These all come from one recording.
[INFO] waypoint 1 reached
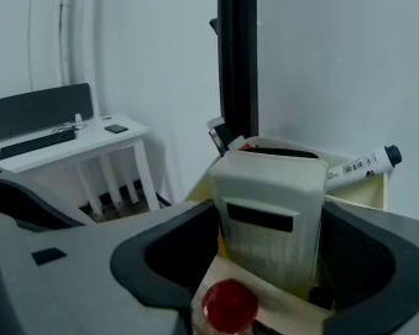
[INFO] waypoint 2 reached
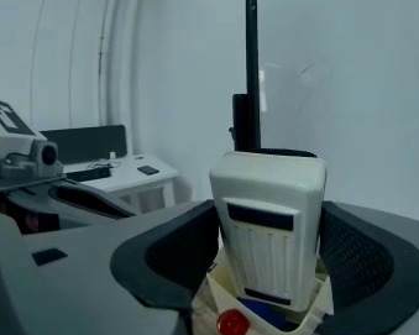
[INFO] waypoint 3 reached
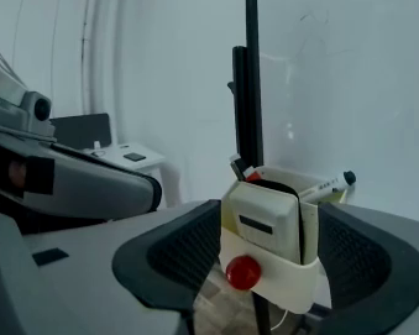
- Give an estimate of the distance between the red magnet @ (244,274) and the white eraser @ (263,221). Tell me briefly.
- 5.9 centimeters or so.
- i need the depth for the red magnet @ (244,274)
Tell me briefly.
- Approximately 16.6 centimeters.
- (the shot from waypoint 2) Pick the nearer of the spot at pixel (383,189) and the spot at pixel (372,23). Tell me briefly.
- The spot at pixel (372,23) is nearer.
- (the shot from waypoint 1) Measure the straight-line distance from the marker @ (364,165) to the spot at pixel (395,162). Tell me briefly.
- It comes to 2.2 centimeters.
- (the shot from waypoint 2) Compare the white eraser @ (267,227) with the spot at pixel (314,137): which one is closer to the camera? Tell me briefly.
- The white eraser @ (267,227), by the look of it.
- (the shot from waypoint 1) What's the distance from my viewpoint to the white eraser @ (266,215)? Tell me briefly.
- It's 7.6 centimeters away.
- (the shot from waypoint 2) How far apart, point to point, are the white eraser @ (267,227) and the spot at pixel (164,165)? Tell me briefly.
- roughly 127.2 centimeters
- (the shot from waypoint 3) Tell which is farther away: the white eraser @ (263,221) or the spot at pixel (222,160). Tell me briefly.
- Probably the spot at pixel (222,160).
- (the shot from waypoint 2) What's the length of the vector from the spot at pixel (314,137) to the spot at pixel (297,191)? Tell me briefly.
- Around 12.3 centimeters.
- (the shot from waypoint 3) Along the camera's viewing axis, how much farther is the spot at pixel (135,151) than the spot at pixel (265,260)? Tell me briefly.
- 113.7 centimeters more distance.
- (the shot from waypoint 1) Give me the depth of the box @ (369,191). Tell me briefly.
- 9.6 centimeters from the camera.
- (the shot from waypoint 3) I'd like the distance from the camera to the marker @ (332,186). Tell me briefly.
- I'd estimate 16.6 centimeters.
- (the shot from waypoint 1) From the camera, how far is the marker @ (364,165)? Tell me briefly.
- Maybe 9.8 centimeters.
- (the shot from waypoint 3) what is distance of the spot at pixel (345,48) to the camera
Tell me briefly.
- The spot at pixel (345,48) sits about 12.0 centimeters away.
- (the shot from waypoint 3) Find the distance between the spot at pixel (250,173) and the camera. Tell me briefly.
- Around 21.3 centimeters.
